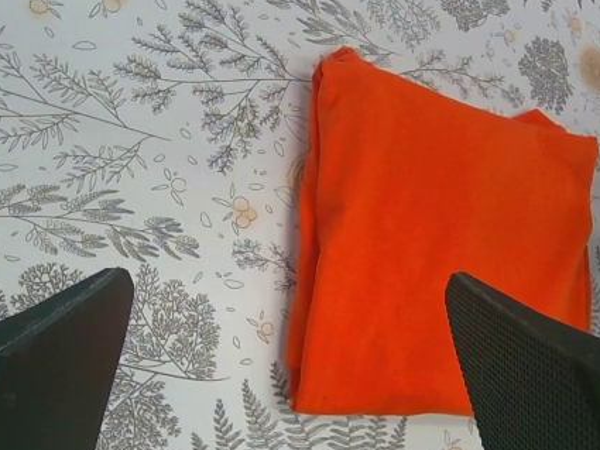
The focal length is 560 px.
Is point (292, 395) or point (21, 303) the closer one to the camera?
point (21, 303)

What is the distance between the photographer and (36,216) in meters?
0.269

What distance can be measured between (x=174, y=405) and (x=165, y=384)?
0.039 feet

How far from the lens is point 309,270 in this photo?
0.317m

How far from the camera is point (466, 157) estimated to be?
1.161ft

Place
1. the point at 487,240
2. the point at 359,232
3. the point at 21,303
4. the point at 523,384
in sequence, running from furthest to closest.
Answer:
the point at 487,240
the point at 359,232
the point at 21,303
the point at 523,384

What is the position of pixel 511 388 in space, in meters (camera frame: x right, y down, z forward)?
(0.040, 0.031, 0.106)

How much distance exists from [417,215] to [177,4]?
0.609ft

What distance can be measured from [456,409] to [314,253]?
0.431ft

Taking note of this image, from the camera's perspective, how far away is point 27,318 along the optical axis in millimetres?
105

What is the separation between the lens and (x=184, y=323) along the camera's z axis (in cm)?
29.5

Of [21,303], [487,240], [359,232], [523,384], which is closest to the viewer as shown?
[523,384]

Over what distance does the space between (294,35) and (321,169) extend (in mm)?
93

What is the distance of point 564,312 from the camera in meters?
0.384

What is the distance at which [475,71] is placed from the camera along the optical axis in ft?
1.327

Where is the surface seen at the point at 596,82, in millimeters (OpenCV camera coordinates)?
(248, -119, 462)

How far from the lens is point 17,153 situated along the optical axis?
10.57 inches

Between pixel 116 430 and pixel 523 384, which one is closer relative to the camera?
pixel 523 384

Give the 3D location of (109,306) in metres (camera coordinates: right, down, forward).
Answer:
(-0.046, 0.020, 0.134)

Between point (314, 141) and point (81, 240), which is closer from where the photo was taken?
point (81, 240)

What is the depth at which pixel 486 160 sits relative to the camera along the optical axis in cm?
36.3

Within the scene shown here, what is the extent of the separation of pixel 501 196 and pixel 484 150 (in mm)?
33

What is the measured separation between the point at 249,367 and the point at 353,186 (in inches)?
4.57
